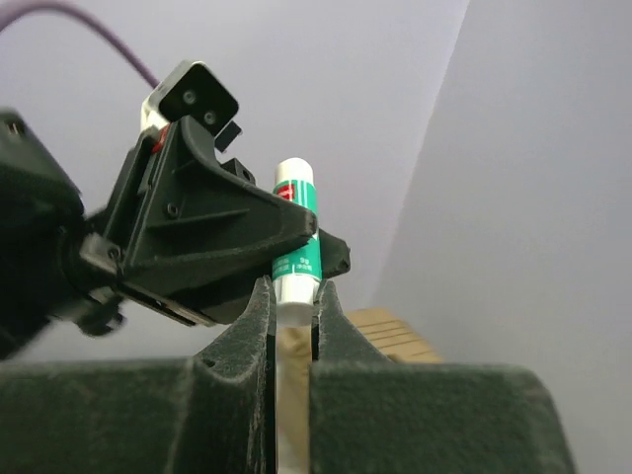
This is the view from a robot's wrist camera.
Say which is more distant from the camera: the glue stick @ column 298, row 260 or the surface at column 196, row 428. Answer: The glue stick @ column 298, row 260
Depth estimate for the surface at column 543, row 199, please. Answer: Roughly 23.8 inches
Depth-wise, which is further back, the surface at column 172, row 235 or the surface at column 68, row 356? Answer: The surface at column 68, row 356
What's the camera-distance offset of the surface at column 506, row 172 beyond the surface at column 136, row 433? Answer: Roughly 24.7 inches
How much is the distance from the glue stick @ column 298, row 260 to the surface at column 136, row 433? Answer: Roughly 4.4 inches
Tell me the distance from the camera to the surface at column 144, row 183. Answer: Roughly 7.5 inches
